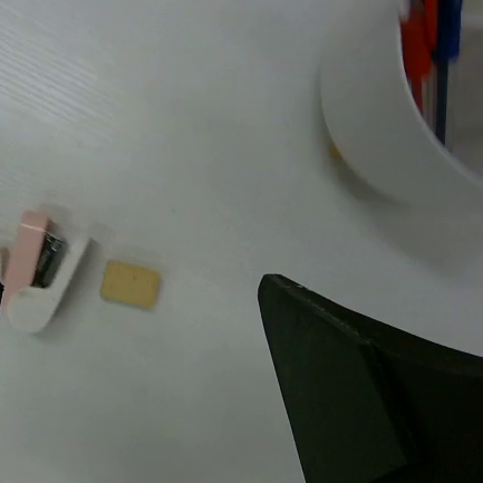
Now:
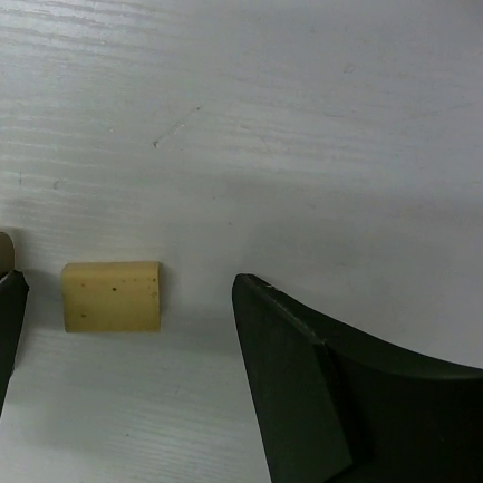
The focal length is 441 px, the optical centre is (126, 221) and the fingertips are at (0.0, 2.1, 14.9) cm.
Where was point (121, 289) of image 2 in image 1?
[138, 278]
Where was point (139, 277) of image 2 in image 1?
[149, 275]
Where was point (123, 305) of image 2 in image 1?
[136, 288]
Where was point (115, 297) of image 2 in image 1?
[133, 282]
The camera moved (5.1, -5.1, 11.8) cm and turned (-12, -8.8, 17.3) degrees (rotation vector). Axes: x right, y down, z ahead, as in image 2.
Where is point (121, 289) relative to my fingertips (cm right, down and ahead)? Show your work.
Match in image 1: (138, 278)
Lens distortion: small
Corrected for the turn = (138, 278) rotated by (12, 8.8, -17.3) degrees = (208, 170)
Shift in y = 170 − 289 = -119 px
Pixels from centre = 170 − 221 = -51 px
Depth = (focal length × move down − pixels from centre × move ahead) / shift = (441 × (-5.1) − (-51) × 11.8) / (-119) = (-2249.1 − (-601.8)) / (-119) = -1647.3 / (-119) = 13.8 cm
Right of the camera = (x − centre x) × depth / focal length = (121 − 126) × 13.8 / 441 = -0.2 cm
Down from the camera = (y − centre y) × depth / focal length = (289 − 221) × 13.8 / 441 = 2.1 cm
From the fingertips = (right, down, depth) − fingertips = (-0.2, 2.1, 13.8) − (0.0, 2.1, 14.9) = (-0.2, 0.0, -1.1) cm
Is that point where the fingertips would close? yes
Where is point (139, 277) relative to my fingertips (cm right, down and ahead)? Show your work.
Match in image 1: (149, 275)
Lens distortion: small
Corrected for the turn = (149, 275) rotated by (12, 8.8, -17.3) degrees = (219, 164)
Shift in y = 164 − 277 = -113 px
Pixels from centre = 164 − 221 = -57 px
Depth = (focal length × move down − pixels from centre × move ahead) / shift = (441 × (-5.1) − (-57) × 11.8) / (-113) = (-2249.1 − (-672.6)) / (-113) = -1576.5 / (-113) = 14.0 cm
Right of the camera = (x − centre x) × depth / focal length = (139 − 126) × 14.0 / 441 = 0.4 cm
Down from the camera = (y − centre y) × depth / focal length = (277 − 221) × 14.0 / 441 = 1.8 cm
From the fingertips = (right, down, depth) − fingertips = (0.4, 1.8, 14.0) − (0.0, 2.1, 14.9) = (0.4, -0.3, -0.9) cm
Is that point where the fingertips would close? yes
